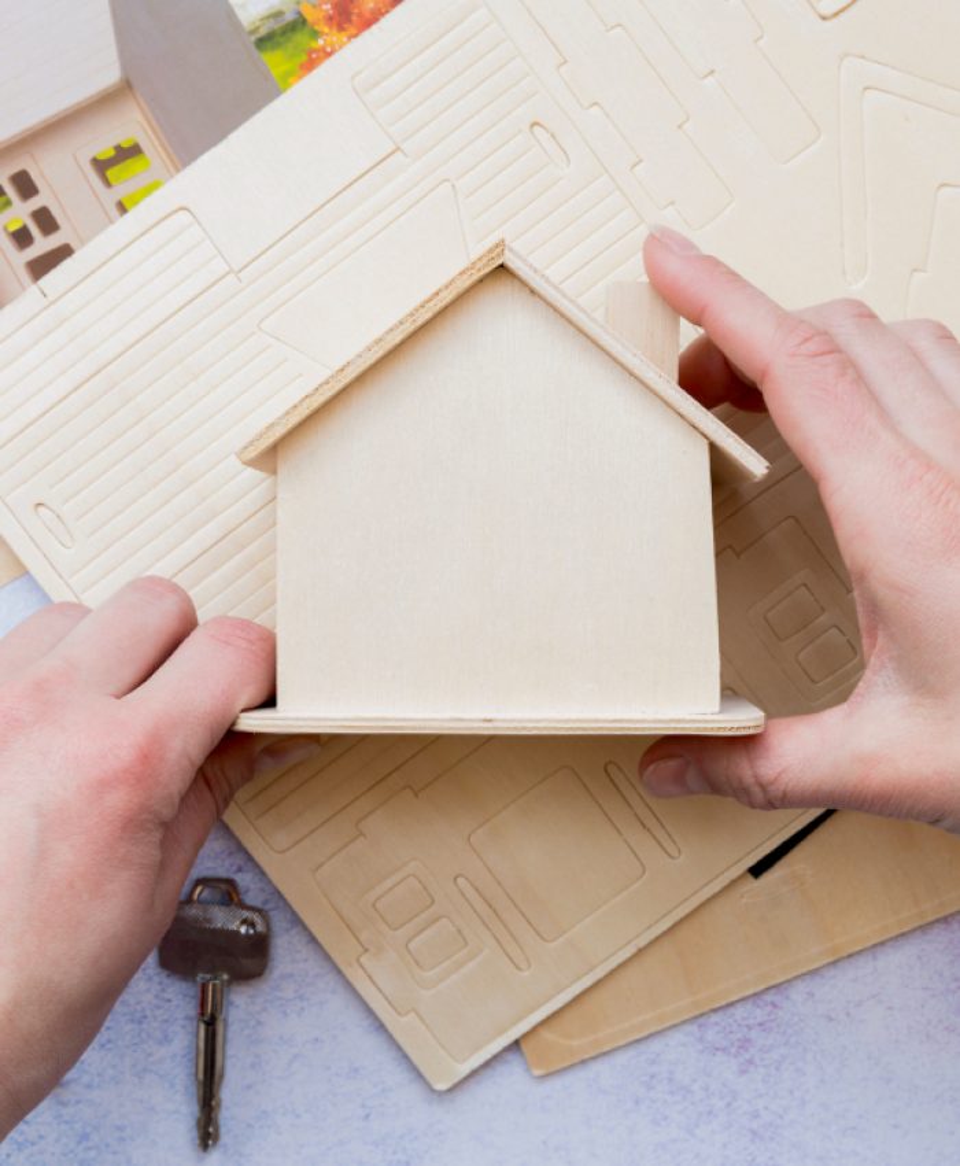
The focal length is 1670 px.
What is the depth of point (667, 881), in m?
0.420
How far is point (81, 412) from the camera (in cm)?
40.9
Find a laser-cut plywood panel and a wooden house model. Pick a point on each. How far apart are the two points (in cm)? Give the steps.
Laser-cut plywood panel: pixel (484, 873), depth ≈ 41.8 cm
Wooden house model: pixel (497, 527), depth ≈ 33.2 cm
Offset across the image ≈ 8.4 cm
Depth offset = 41.8 - 33.2 = 8.6 cm
Straight-line distance = √(offset across the image² + depth offset²) = √(8.4² + 8.6²) = 12.0 cm
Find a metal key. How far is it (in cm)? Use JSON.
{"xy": [213, 963], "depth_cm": 42.3}
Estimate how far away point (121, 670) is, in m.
0.357
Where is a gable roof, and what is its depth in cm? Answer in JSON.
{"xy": [554, 299], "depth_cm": 32.2}
